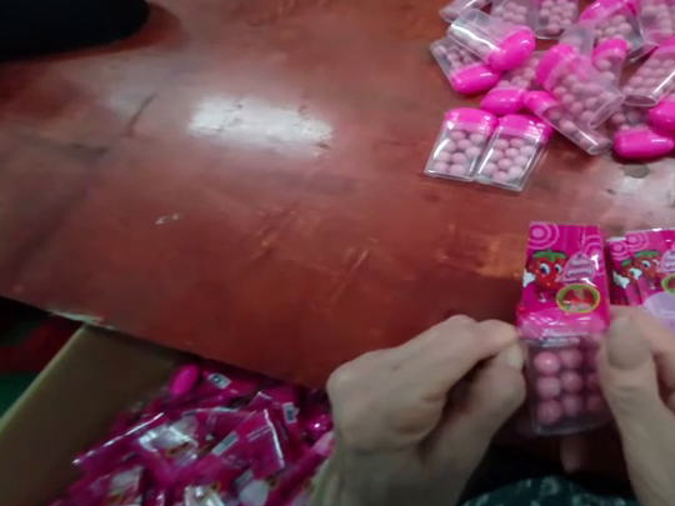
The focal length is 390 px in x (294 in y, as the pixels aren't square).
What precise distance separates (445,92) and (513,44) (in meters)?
0.070

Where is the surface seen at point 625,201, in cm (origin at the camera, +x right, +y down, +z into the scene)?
(16.9, -3.6, 20.1)

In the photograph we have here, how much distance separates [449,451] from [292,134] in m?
0.293

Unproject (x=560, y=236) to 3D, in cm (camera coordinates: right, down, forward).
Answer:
(8.5, -0.5, 14.4)

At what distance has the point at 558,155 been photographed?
22.6 cm

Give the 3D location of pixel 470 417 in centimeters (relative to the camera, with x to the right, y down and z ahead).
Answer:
(4.6, 7.7, 15.1)

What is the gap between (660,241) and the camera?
0.177 meters

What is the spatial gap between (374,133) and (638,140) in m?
0.195

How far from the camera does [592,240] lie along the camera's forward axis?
147 millimetres

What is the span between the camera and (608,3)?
0.201 m

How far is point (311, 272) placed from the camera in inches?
11.88

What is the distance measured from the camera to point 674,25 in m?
0.169

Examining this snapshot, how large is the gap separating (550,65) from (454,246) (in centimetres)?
16.8

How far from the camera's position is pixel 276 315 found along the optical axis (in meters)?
0.308

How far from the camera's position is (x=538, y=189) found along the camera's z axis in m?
0.232

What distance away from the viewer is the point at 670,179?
0.619ft
